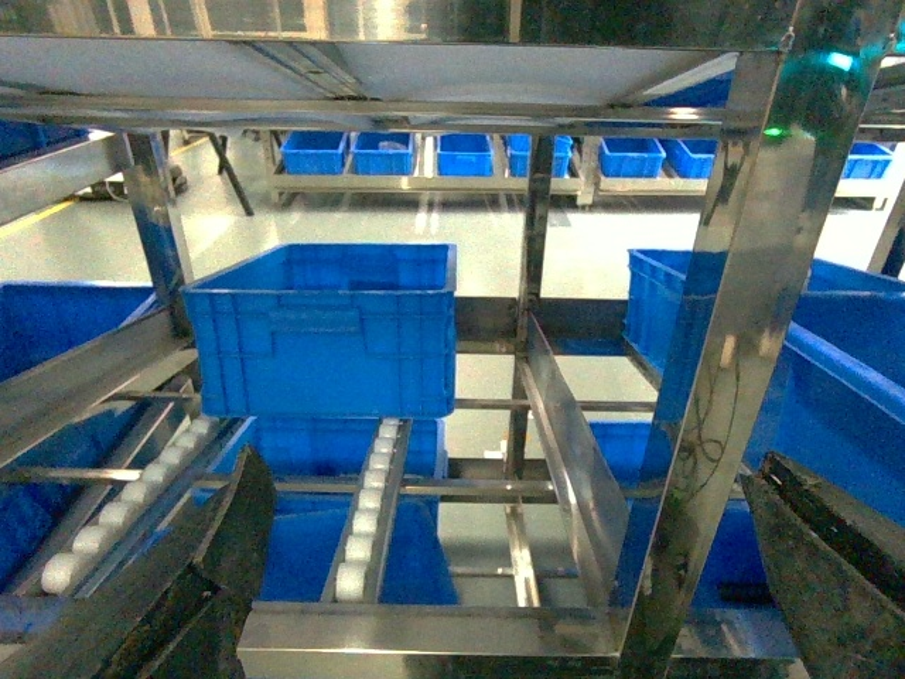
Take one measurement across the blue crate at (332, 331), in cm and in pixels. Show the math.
Physical size ≈ 30.5 cm
Edge pixels: (195, 331), (454, 331)
Apparent size = 454 - 195 = 259 px
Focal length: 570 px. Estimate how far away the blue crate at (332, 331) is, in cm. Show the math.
Distance from the camera = focal length * physical size / apparent size = 570 * 30.5 / 259 = 67.1 cm
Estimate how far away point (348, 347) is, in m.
0.67
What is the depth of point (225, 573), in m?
0.08
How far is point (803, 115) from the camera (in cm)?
21.7
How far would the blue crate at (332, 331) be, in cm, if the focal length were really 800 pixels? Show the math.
Distance from the camera = focal length * physical size / apparent size = 800 * 30.5 / 259 = 94.2 cm
